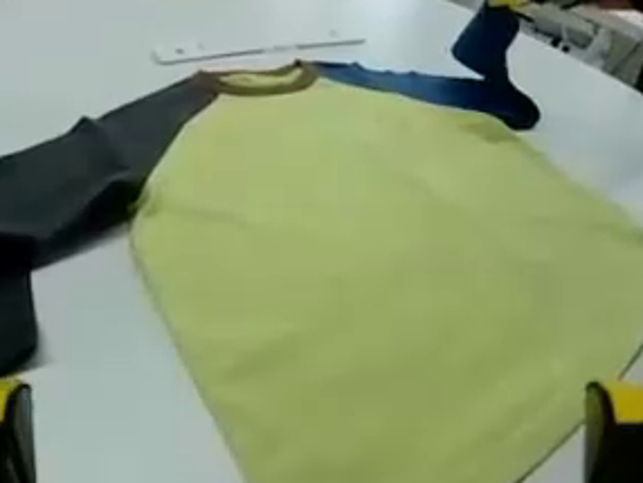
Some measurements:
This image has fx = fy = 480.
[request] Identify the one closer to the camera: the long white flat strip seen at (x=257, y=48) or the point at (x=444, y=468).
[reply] The point at (x=444, y=468).
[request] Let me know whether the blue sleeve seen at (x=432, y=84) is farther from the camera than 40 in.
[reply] No.
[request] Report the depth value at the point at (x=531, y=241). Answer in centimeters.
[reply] 31.9 cm.
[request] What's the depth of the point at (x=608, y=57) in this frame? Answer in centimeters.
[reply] 201.5 cm.
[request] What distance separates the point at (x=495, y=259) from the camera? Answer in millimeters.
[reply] 300 mm.
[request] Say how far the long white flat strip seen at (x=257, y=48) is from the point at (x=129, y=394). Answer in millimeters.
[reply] 473 mm.
